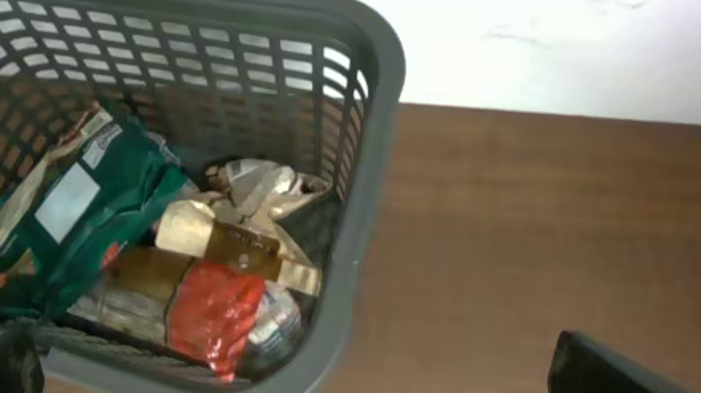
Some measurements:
Prompt: How far must the end effector move forward until its tips are level with the glossy dark green packet, in m? No need to be exact.
Response: Around 0.32 m.

Prompt: distance left right from fingers to the glossy dark green packet, in m? No need to be exact.
Response: 0.17 m left.

